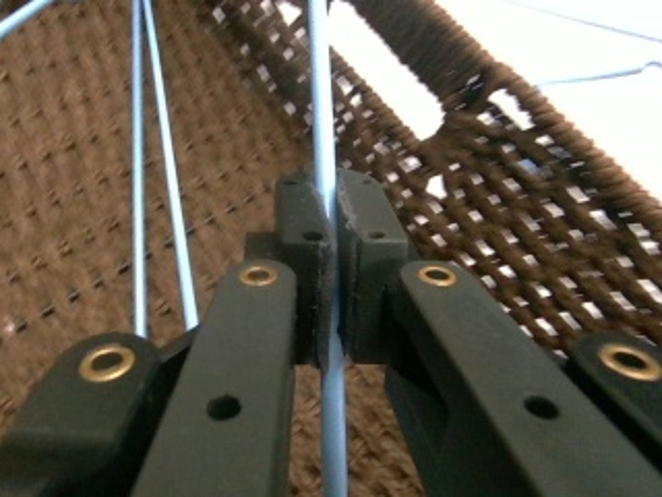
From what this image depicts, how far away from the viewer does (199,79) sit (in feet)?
0.848

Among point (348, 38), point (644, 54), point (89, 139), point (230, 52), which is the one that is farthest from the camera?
point (644, 54)

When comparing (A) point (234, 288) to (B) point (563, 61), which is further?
(B) point (563, 61)

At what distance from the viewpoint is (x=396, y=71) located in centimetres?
31.9

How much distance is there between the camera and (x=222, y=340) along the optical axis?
2.47 inches

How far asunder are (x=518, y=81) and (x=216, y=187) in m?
0.146

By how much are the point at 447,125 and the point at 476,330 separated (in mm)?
138

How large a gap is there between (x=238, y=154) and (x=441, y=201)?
0.367 feet

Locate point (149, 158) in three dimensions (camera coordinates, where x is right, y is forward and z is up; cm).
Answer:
(-9.4, 22.6, 4.7)

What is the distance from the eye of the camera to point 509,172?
180 millimetres

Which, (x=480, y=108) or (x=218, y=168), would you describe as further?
(x=218, y=168)

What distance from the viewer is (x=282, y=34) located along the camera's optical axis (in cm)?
23.2

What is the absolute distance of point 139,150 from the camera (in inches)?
8.76

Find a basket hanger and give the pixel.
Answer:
(321, 102)

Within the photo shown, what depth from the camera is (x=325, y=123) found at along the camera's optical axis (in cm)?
11.7

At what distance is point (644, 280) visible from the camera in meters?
0.162

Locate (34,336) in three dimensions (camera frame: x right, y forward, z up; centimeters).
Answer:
(-12.3, 17.5, -3.7)

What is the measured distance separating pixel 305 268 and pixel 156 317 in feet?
0.440
